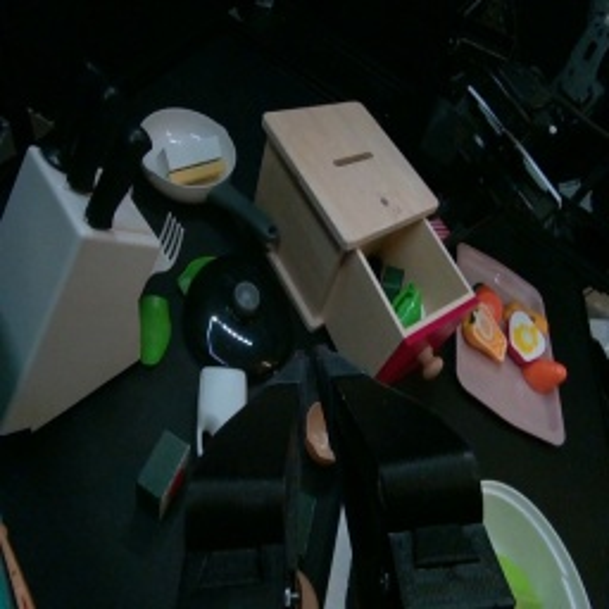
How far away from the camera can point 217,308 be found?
1.358 ft

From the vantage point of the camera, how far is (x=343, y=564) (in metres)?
0.34

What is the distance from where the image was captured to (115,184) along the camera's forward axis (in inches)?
10.01

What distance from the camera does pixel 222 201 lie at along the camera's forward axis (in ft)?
1.59

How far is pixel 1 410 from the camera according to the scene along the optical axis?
0.935 feet

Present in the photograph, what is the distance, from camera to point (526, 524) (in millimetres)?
398

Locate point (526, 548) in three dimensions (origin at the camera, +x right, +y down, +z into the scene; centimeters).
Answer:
(23.8, 19.5, 39.7)

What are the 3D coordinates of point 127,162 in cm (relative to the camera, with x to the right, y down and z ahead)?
(-11.9, -7.3, 24.8)

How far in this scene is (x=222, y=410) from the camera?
35.1 centimetres

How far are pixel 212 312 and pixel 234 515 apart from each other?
0.36m

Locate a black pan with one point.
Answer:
(241, 298)

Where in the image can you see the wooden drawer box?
(353, 198)

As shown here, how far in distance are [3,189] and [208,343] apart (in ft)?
0.90

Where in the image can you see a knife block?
(72,265)

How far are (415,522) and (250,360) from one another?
35.6 cm

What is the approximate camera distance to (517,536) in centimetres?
40.1
